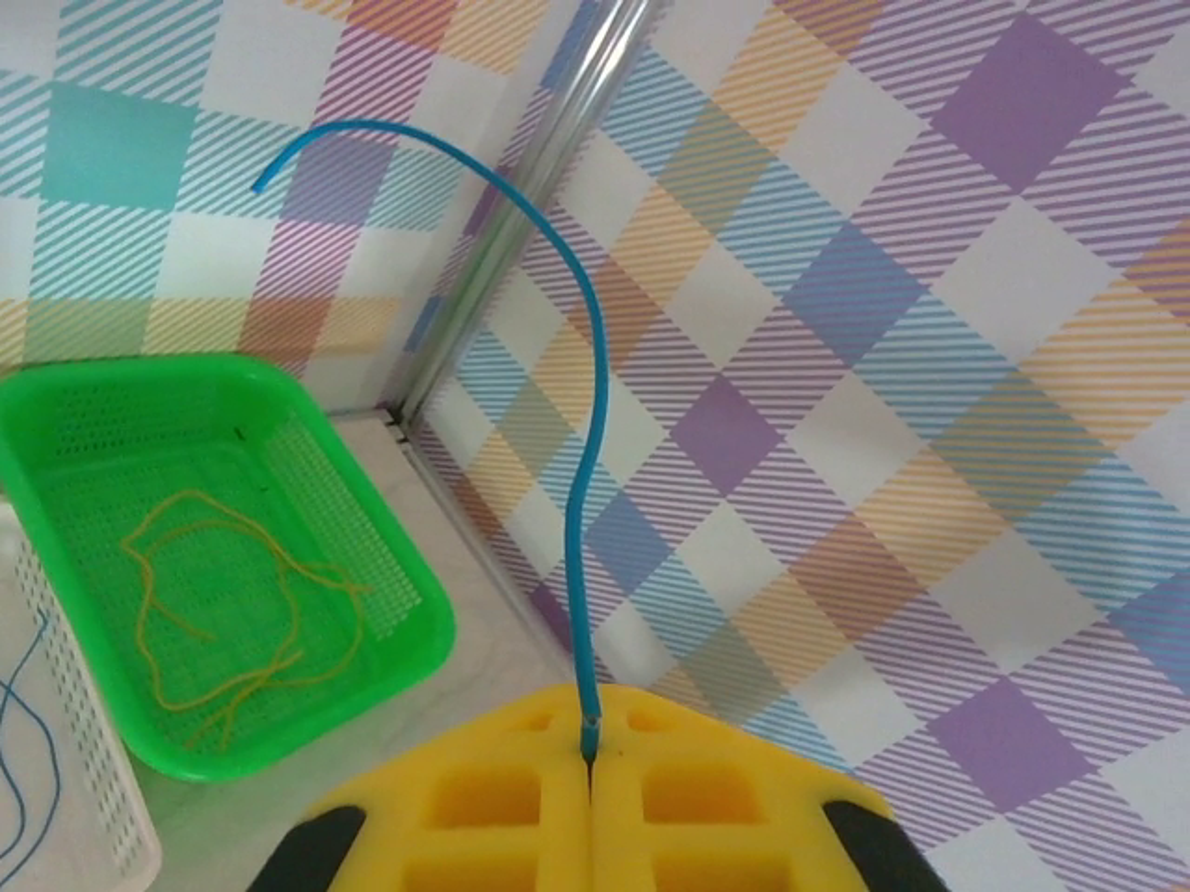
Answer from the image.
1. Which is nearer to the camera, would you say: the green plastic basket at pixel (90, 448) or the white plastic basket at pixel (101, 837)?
white plastic basket
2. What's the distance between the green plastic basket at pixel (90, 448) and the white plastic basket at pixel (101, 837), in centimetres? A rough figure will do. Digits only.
32
